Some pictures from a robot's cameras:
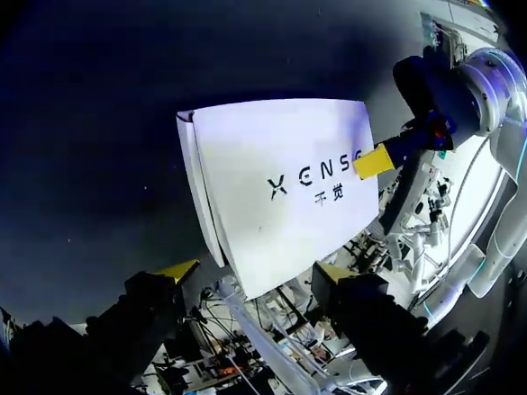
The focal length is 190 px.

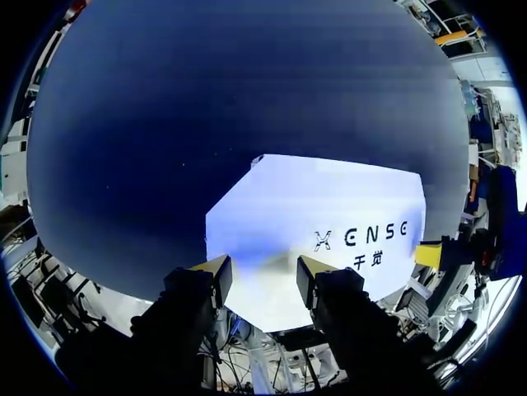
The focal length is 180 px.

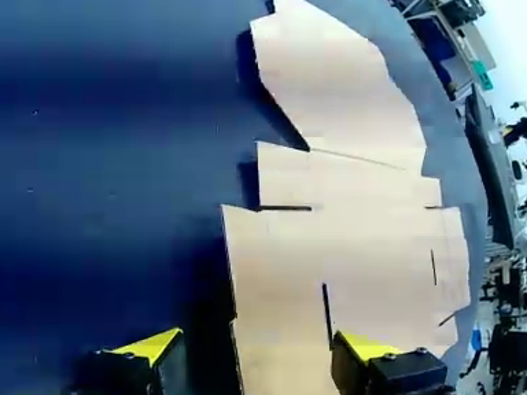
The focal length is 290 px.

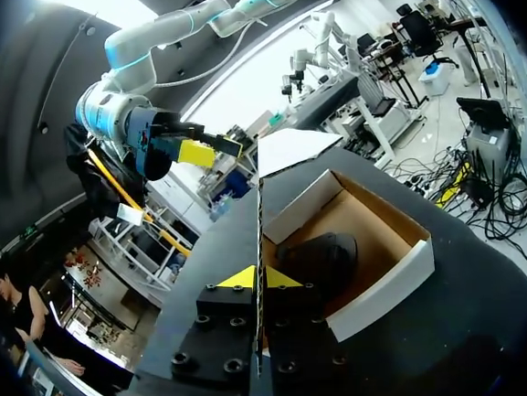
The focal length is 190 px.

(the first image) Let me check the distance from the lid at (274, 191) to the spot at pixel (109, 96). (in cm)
13.7
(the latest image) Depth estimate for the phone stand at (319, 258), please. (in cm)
18.0
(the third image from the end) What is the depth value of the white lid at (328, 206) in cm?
12.5
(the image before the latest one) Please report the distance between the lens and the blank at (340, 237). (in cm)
18.9
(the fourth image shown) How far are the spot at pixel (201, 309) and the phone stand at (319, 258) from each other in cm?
13.7
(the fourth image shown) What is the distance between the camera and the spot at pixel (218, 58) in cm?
368.4
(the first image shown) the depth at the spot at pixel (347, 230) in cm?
18.1
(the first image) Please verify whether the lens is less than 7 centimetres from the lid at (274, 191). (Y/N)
N
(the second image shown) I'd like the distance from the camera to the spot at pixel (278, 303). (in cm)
12.6
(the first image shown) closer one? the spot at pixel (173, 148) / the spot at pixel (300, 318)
spot at pixel (173, 148)
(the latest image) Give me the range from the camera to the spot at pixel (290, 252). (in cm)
22.1
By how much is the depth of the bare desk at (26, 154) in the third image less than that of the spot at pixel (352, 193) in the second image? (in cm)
3.5
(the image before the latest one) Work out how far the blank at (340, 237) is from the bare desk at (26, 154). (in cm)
18.7
